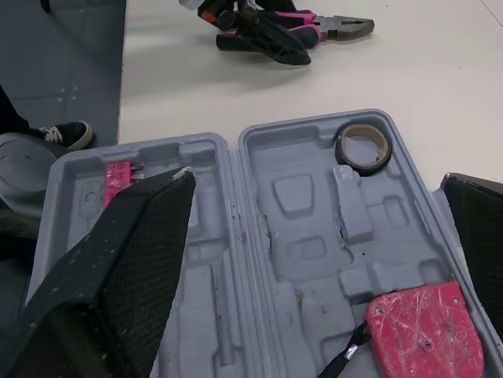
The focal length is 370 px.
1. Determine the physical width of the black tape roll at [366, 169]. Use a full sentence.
The width of the black tape roll at [366, 169] is 0.041 m.
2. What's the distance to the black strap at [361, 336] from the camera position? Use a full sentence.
Relative to the camera, the black strap at [361, 336] sits at a depth of 0.205 m.
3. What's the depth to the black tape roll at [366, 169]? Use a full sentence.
The estimated depth of the black tape roll at [366, 169] from the camera is 0.264 m.
